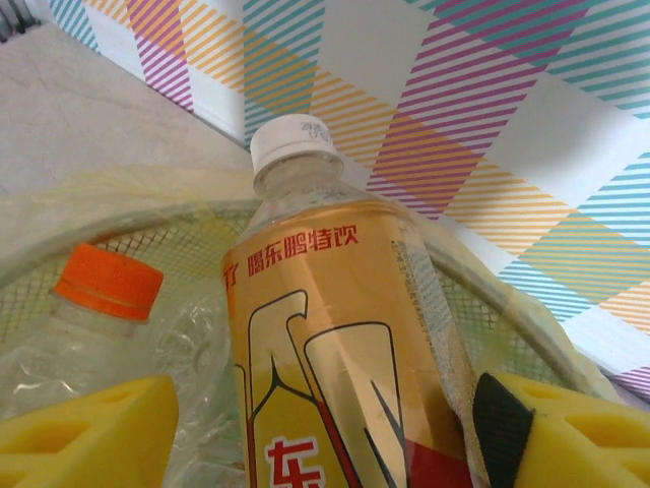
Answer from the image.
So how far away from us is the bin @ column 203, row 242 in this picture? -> 15.7cm
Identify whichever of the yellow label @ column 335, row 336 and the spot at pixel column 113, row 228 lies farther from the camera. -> The spot at pixel column 113, row 228
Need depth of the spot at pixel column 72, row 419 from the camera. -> 7.0cm
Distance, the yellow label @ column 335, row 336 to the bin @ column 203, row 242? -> 8.3cm
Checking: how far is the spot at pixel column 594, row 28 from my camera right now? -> 24.0cm
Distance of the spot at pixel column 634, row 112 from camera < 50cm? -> Yes
